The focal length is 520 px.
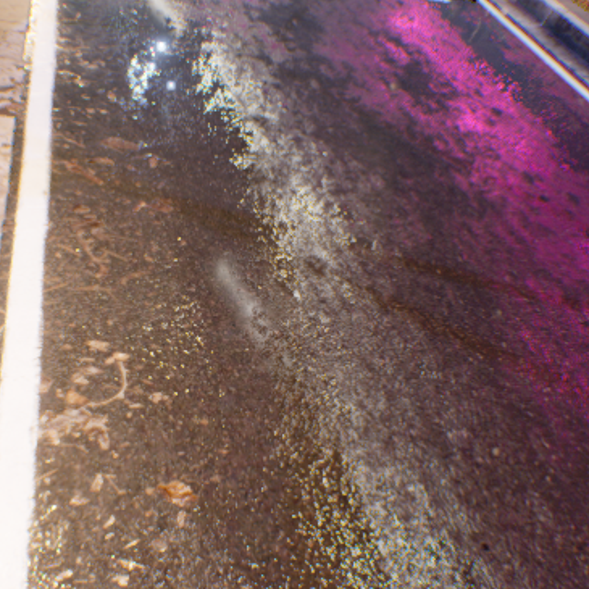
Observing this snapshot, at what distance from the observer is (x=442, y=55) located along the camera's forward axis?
558cm

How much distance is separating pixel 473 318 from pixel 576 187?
2048 mm

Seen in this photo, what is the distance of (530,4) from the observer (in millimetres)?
7231

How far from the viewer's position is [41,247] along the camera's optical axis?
237 cm

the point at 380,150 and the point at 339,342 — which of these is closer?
the point at 339,342

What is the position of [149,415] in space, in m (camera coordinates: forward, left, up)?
(1.98, 0.59, -0.49)

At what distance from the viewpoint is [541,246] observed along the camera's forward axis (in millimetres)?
3682

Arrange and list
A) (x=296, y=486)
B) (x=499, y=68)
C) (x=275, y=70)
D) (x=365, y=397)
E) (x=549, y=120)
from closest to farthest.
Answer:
(x=296, y=486) < (x=365, y=397) < (x=275, y=70) < (x=549, y=120) < (x=499, y=68)

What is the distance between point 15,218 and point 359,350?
1.83 m

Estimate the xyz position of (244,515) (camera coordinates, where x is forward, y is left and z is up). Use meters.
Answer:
(1.84, 0.19, -0.81)

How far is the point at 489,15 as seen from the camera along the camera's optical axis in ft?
22.7

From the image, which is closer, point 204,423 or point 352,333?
point 204,423

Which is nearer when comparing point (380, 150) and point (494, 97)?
point (380, 150)

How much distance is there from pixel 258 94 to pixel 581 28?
15.2ft

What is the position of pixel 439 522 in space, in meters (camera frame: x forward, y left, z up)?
(2.09, -0.55, -0.90)

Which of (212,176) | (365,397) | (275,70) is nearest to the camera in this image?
(365,397)

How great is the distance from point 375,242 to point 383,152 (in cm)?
105

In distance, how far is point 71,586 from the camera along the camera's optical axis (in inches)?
59.0

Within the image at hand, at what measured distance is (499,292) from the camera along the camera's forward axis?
321 cm

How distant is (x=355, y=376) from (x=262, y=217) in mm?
1122

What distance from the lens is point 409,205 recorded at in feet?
11.7

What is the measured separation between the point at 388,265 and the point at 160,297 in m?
1.35

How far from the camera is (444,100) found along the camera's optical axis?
4843mm
